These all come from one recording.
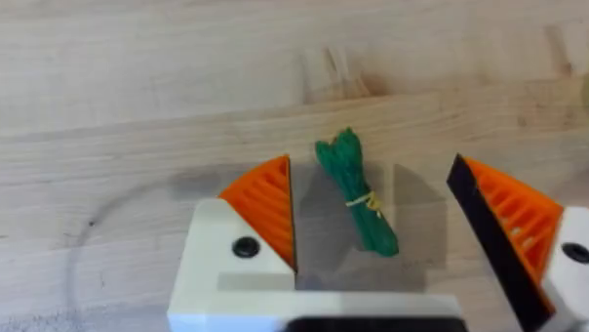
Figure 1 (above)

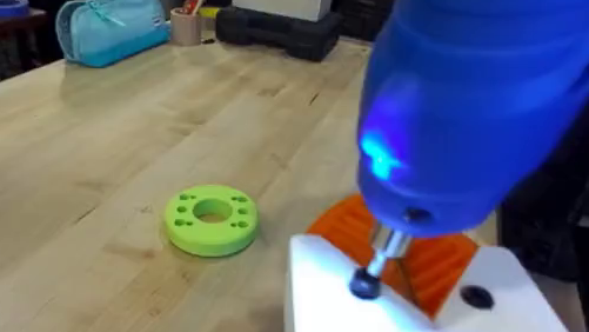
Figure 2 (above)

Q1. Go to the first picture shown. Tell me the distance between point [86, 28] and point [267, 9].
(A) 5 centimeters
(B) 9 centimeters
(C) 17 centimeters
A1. B

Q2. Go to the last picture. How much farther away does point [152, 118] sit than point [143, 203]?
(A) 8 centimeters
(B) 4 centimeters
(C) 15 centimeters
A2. C

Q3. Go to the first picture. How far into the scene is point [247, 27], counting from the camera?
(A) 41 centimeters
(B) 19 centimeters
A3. B

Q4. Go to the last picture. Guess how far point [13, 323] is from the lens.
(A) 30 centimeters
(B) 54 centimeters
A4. A

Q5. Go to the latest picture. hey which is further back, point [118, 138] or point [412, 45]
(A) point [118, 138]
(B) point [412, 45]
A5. A

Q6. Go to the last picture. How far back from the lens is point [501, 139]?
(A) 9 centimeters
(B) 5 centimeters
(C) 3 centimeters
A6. A

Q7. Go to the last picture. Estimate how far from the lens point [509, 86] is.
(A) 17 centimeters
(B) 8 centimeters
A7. B

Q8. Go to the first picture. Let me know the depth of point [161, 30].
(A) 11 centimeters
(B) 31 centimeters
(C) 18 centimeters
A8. C

